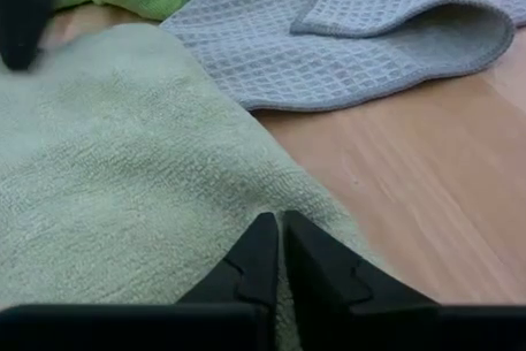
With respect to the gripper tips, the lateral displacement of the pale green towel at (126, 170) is 2 in left.
